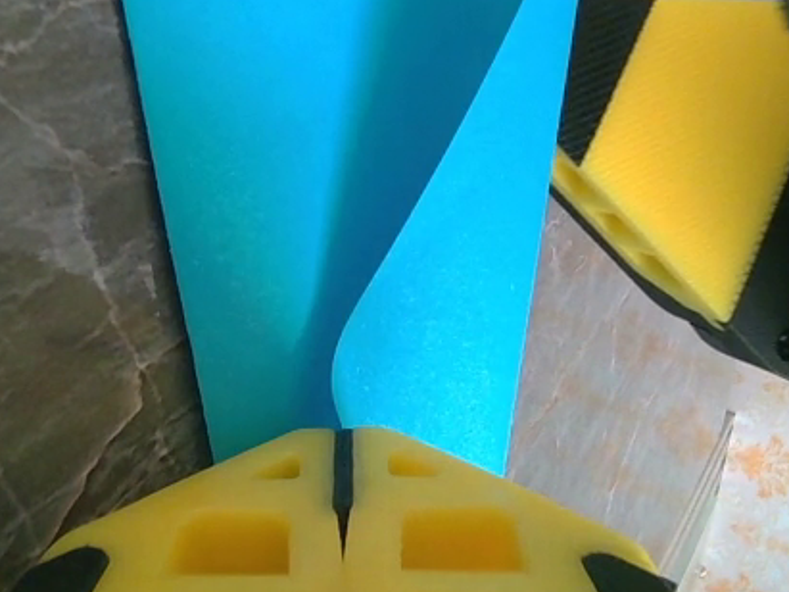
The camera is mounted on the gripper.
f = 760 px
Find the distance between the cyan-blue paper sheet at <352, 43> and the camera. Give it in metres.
0.086 meters.

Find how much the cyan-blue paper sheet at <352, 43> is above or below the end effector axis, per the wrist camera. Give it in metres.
Up: 0.049 meters.

